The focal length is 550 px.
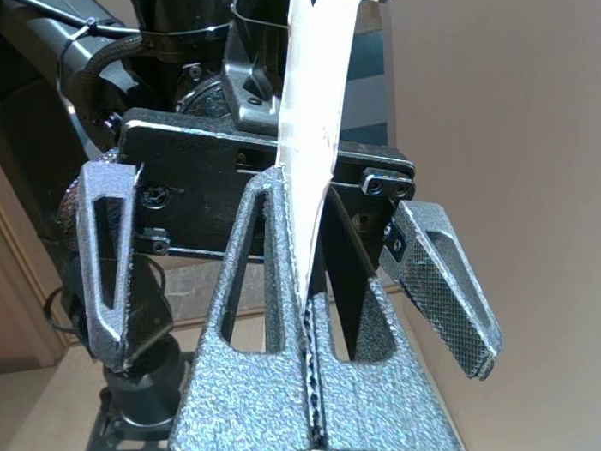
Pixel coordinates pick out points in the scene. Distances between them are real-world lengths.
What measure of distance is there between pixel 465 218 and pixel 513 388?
0.251 metres

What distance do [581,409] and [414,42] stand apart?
1.897 feet

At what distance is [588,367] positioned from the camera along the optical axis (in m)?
0.611

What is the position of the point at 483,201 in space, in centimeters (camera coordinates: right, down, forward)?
(24.5, -3.3, 77.9)

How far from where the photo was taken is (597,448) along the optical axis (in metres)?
0.632

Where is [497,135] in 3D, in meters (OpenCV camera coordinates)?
(0.234, -0.108, 0.694)

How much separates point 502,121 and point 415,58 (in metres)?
0.295

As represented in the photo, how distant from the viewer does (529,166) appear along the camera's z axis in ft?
2.071

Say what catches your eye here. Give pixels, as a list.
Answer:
- sign [321,77]

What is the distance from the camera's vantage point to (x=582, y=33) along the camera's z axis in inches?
19.10

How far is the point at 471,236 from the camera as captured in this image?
848 millimetres

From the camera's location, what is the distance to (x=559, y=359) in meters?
0.669

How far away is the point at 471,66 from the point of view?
720 millimetres

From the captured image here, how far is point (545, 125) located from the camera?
0.580 metres

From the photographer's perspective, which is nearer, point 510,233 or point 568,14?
point 568,14

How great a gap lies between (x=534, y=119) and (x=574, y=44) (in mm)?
111

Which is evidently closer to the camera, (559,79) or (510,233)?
(559,79)
